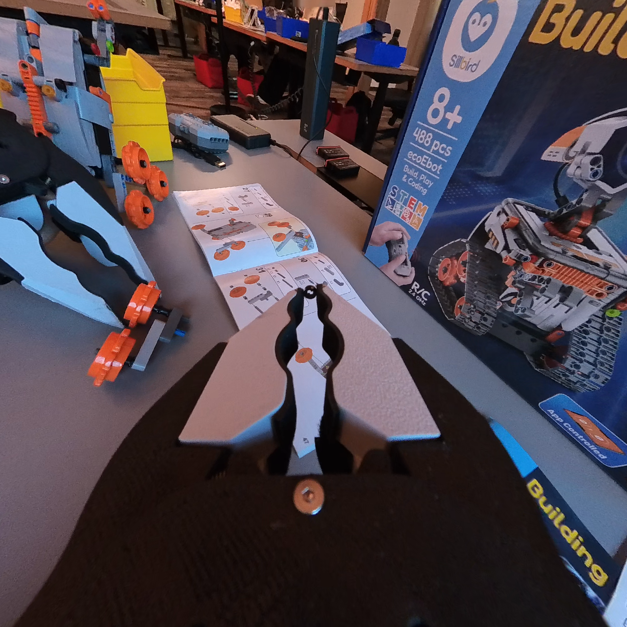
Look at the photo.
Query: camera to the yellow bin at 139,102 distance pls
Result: Approx. 35.0 cm
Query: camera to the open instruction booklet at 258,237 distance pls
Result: Approx. 29.4 cm
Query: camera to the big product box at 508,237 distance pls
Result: Approx. 18.7 cm
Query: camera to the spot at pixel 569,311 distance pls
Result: Approx. 17.3 cm
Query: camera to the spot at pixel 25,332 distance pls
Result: Approx. 20.0 cm
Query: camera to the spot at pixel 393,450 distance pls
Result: Approx. 6.2 cm
